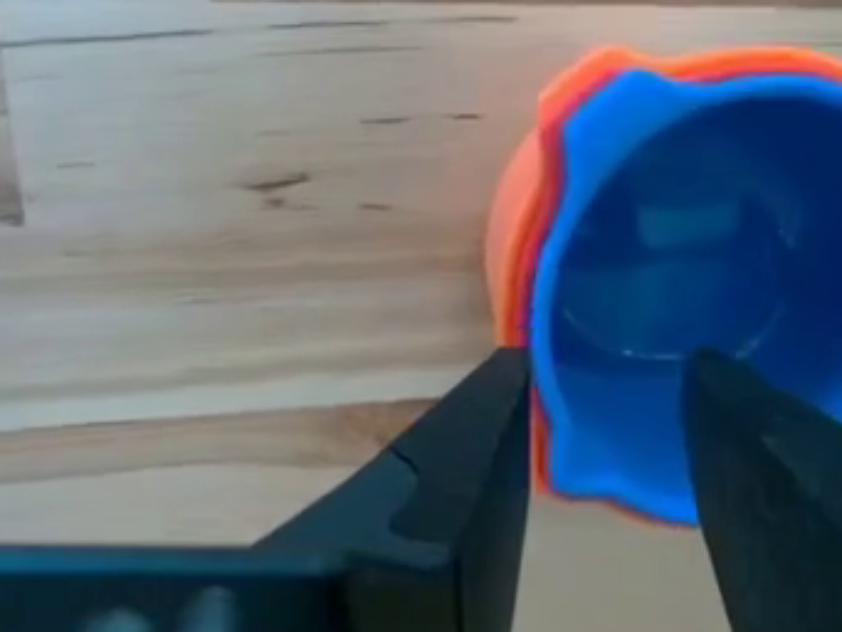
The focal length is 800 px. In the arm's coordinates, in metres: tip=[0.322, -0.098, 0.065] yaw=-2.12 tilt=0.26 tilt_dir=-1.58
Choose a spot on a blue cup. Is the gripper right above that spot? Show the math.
Blue cup: pixel (749, 292)
Spot straight below the gripper: (515, 259)
Gap right in the image ≈ 0.049 m
Gap up in the image ≈ -0.005 m
Image right, in the arm's axes = (cos(yaw), sin(yaw)) = (cos(-2.12), sin(-2.12)) = (-0.522, -0.853)
Image up, in the arm's axes = (-sin(yaw), cos(yaw)) = (0.853, -0.522)
Move = gap right × image right + gap up × image up = 0.049 × (-0.522, -0.853) + (-0.005) × (0.853, -0.522) = (-0.030, -0.039) m
Goal = tip + move = (0.322, -0.098) + (-0.030, -0.039) = (0.292, -0.137) m
Length of the move = √((-0.030)² + (-0.039)²) = 0.049 m
Lined up (within 0.02 m)? 0.049 ≥ 0.02, so no
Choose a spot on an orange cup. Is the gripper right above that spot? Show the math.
Orange cup: pixel (519, 240)
Spot straight below the gripper: (515, 259)
Gap right in the image ≈ -0.009 m
Gap up in the image ≈ 0.017 m
Image right, in the arm's axes = (cos(yaw), sin(yaw)) = (cos(-2.12), sin(-2.12)) = (-0.522, -0.853)
Image up, in the arm's axes = (-sin(yaw), cos(yaw)) = (0.853, -0.522)
Move = gap right × image right + gap up × image up = -0.009 × (-0.522, -0.853) + 0.017 × (0.853, -0.522) = (0.019, -0.001) m
Goal = tip + move = (0.322, -0.098) + (0.019, -0.001) = (0.341, -0.099) m
Length of the move = √(0.019² + (-0.001)²) = 0.019 m
Lined up (within 0.02 m)? 0.019 < 0.02, so yes
